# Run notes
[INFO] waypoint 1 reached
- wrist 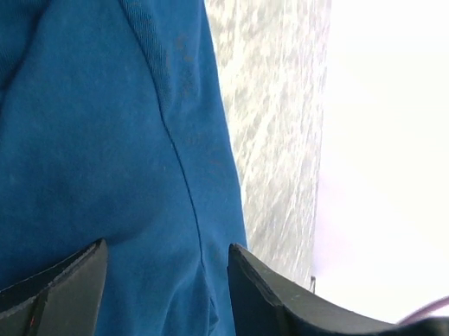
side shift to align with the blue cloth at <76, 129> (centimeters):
3.1 to the left
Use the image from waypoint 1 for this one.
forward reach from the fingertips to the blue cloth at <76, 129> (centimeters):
1.7
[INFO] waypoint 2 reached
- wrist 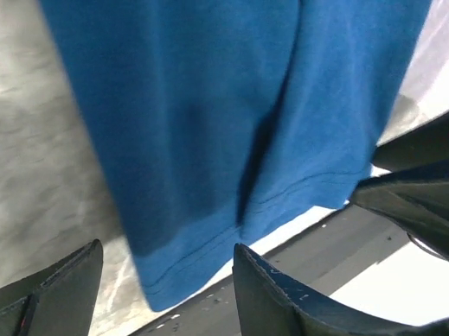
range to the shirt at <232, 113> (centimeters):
14.6
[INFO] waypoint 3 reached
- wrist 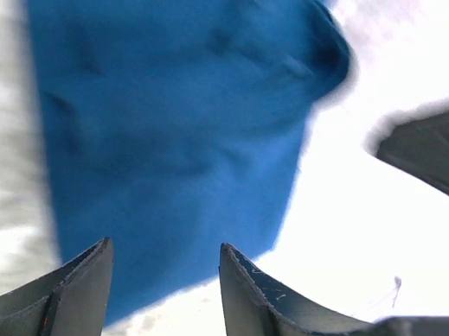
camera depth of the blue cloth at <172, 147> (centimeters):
21.5
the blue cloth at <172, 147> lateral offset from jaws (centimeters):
0.1 to the right
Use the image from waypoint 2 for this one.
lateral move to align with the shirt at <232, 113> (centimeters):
2.8 to the right
